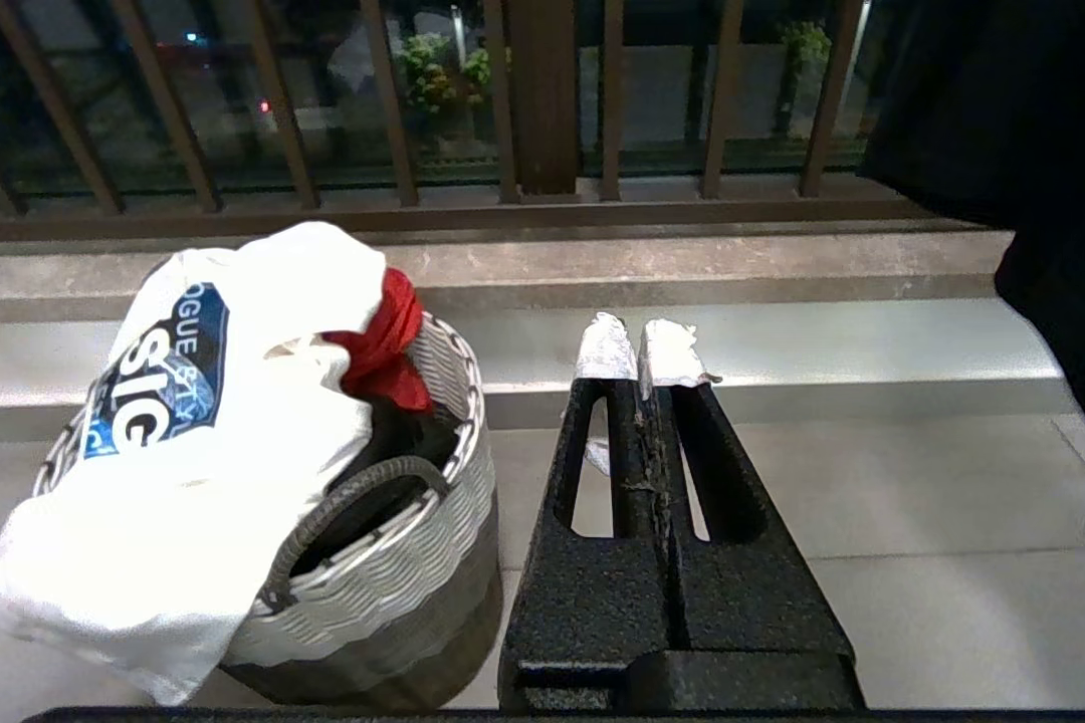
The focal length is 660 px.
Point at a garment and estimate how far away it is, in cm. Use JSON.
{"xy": [123, 568], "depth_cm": 43.3}
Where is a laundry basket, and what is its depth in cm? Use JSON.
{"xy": [369, 631], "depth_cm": 50.3}
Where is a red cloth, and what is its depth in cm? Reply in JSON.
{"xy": [382, 373], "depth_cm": 62.5}
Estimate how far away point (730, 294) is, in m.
0.812
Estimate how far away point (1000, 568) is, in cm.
76.4
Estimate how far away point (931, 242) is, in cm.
80.9
